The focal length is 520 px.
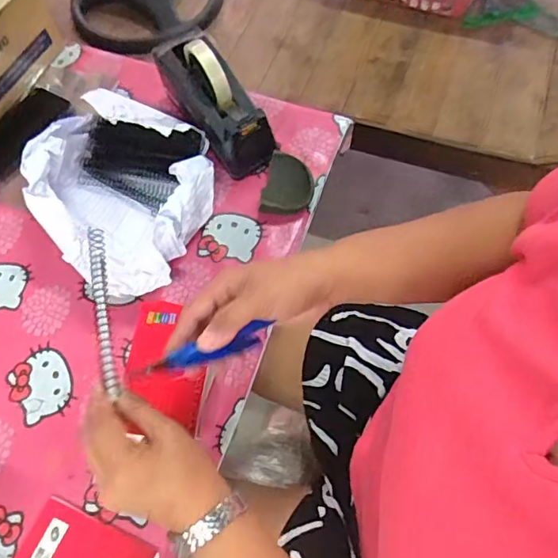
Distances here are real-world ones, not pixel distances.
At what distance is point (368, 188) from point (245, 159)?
901 mm

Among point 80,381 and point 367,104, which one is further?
point 367,104

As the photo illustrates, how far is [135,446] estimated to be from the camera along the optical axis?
14.46 inches

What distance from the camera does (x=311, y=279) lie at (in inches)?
16.08

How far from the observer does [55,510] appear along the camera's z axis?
0.554 m

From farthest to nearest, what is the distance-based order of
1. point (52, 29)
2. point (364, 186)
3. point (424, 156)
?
point (364, 186), point (424, 156), point (52, 29)

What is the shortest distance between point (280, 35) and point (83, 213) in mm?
843

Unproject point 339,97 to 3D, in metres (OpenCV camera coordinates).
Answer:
(0.151, -0.448, 1.291)

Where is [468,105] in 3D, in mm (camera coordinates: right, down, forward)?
(435, -397, 1194)

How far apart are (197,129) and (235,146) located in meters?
0.060

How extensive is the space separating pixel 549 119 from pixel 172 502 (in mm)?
1152

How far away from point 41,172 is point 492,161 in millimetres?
932

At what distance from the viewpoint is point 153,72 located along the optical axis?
2.658 feet

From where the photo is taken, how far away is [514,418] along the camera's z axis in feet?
0.903

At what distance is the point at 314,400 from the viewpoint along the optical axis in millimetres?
670

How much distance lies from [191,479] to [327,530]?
0.241m

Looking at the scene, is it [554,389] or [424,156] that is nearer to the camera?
[554,389]

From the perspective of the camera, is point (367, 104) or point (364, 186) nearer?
point (367, 104)

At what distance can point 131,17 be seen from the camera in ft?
4.456

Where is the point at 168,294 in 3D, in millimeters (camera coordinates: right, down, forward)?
(-139, 19, 660)

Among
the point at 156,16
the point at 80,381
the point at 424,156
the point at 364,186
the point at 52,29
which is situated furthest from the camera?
the point at 364,186

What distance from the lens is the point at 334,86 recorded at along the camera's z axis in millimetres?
1287

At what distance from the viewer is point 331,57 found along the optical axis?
1.285 metres
